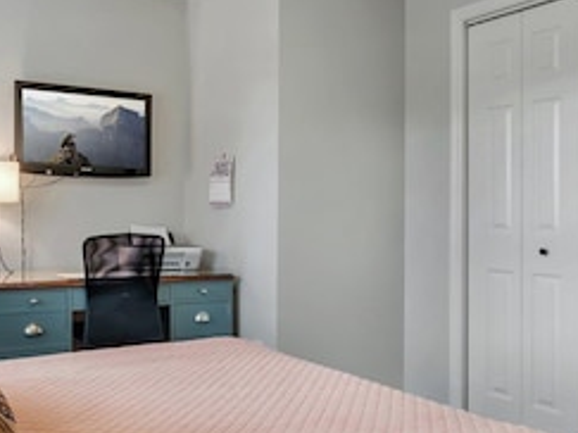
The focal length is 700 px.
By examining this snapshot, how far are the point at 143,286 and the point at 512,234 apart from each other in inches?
72.6

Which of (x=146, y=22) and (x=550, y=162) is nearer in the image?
(x=550, y=162)

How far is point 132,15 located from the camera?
4265 mm

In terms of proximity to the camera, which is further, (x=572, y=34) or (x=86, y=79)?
(x=86, y=79)

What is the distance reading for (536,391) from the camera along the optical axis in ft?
11.3

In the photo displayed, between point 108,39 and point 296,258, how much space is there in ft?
5.90

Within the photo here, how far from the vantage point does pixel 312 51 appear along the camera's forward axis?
374 centimetres

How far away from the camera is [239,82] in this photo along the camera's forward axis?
3950 mm

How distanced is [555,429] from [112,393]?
2307mm

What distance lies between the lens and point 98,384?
1.97m

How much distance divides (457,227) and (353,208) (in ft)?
1.82

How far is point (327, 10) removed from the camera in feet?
12.5

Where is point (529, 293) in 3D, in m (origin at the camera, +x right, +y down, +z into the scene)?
(1.14, 0.37, 3.48)

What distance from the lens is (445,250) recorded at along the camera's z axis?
12.7ft

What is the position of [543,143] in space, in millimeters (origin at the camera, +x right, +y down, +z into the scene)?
(1179, -343, 3399)

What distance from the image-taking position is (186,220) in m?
4.43

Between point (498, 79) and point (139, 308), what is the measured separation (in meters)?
2.13

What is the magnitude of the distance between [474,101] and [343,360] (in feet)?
5.04

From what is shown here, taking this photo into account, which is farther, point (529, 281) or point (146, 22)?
point (146, 22)

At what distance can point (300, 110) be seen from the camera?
3686 mm

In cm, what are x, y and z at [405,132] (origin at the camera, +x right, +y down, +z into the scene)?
(65, -49, 410)
